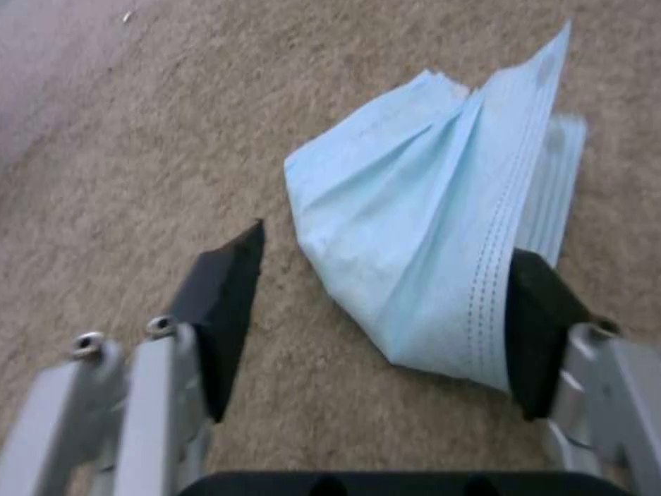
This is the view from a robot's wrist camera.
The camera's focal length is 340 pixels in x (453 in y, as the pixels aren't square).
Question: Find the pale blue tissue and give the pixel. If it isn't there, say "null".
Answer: (432, 227)

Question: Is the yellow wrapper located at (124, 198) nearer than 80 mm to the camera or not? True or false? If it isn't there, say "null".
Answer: null

